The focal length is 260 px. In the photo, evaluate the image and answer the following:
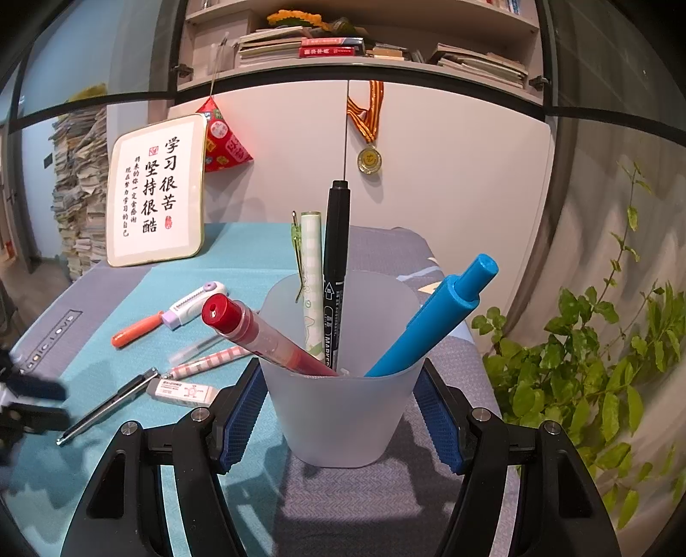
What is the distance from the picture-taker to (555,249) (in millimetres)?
563

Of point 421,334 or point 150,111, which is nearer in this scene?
point 421,334

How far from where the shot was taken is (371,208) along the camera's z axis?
60.9 centimetres

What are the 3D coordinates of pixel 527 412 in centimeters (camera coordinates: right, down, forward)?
(24.8, 15.9, 26.1)

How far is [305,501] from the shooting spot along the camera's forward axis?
110 millimetres

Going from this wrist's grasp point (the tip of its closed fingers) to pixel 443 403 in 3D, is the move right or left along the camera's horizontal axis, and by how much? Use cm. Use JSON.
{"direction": "right", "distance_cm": 3.5}

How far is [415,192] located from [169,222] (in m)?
0.513

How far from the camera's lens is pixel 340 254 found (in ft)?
0.402

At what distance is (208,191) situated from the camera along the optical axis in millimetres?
620

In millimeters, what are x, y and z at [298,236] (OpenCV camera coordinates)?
(-21, -27, 126)

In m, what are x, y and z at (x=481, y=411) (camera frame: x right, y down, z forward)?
(0.047, 0.040, 0.074)

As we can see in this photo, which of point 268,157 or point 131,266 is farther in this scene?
point 268,157

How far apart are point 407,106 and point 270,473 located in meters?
0.644

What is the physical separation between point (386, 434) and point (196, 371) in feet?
0.494

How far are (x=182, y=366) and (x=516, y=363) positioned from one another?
0.503 metres

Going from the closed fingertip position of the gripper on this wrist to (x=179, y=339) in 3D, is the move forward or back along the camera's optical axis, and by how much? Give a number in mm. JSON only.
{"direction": "forward", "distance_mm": 82}

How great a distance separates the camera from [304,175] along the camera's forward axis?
0.583 meters

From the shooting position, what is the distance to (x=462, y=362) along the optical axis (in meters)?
0.202

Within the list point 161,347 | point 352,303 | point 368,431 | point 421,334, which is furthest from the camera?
point 161,347

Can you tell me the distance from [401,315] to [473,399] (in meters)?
0.105

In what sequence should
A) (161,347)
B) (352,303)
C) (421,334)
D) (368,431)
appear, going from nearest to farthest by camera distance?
1. (421,334)
2. (368,431)
3. (352,303)
4. (161,347)

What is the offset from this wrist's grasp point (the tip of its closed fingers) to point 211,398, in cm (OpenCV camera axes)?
(-8.9, 3.6, 2.5)

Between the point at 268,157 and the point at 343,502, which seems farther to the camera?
the point at 268,157

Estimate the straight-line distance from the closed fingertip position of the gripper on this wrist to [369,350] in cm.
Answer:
2.5

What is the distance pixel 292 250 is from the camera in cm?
37.0

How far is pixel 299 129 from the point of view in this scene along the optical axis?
20.52 inches

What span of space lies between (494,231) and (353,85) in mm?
493
